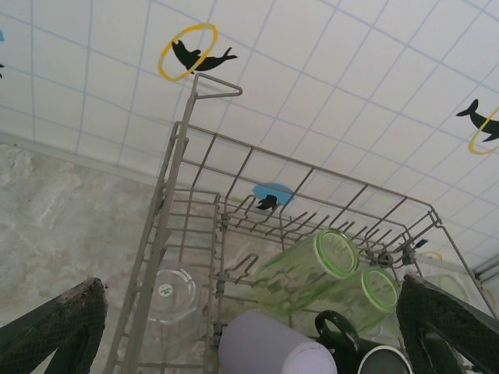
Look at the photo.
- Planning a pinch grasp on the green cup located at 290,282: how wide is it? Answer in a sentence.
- The green cup located at 290,282 is approximately 0.068 meters in width.
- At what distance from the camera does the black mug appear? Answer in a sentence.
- The camera sees the black mug at a depth of 0.337 meters.
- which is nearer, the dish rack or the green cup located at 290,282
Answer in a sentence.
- Comparing the dish rack with the green cup located at 290,282, the nearer to the camera is the green cup.
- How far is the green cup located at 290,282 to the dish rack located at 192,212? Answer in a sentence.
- Measured in 3D, the distance from the green cup located at 290,282 to the dish rack located at 192,212 is 0.228 meters.
